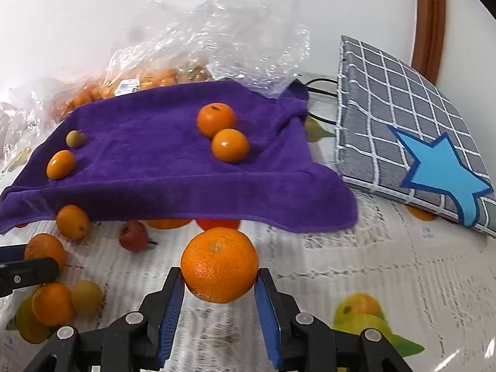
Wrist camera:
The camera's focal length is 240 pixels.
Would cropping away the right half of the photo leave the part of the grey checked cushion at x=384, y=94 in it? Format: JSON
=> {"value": "no"}
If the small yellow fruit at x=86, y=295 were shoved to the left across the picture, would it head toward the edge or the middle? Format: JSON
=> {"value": "the edge"}
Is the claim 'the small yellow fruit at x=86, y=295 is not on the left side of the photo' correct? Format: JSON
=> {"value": "no"}
